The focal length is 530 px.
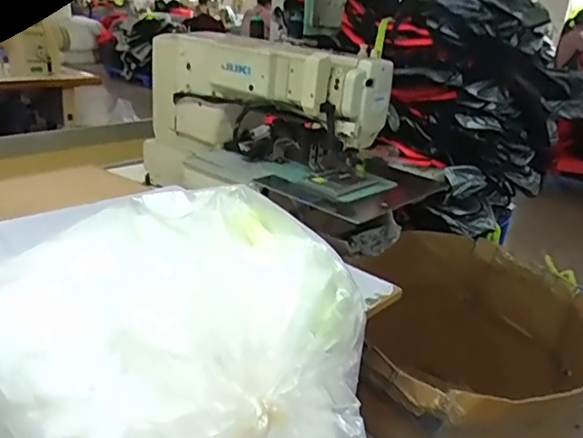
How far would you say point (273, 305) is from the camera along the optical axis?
51.7cm

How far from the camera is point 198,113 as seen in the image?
1.230m

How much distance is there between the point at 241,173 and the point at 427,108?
0.839 metres

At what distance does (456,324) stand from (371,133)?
33.58 inches

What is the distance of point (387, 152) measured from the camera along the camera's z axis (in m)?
1.682

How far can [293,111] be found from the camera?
1.111m

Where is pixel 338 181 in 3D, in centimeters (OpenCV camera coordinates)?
(9.7, -7.7, 109.8)

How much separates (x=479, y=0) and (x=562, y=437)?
1.292 meters

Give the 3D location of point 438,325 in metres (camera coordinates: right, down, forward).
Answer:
(0.460, 0.331, 1.659)

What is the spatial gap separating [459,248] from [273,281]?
1057mm

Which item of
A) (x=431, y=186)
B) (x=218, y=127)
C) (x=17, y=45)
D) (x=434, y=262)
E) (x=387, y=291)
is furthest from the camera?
(x=17, y=45)

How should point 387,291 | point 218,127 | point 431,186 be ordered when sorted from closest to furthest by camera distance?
point 387,291 → point 218,127 → point 431,186

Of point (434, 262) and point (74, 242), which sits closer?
point (74, 242)

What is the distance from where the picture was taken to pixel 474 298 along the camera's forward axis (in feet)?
5.057

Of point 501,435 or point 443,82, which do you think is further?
point 443,82

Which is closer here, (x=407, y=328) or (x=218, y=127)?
(x=218, y=127)

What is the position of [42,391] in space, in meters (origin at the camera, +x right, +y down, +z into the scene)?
(-0.198, 0.136, 0.422)

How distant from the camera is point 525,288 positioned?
55.58 inches

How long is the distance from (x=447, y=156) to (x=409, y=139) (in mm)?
141

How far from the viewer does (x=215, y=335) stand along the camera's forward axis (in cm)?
47.4

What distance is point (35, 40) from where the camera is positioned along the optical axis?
2.236 m

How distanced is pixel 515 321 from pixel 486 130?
0.559 metres

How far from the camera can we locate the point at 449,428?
3.085 feet
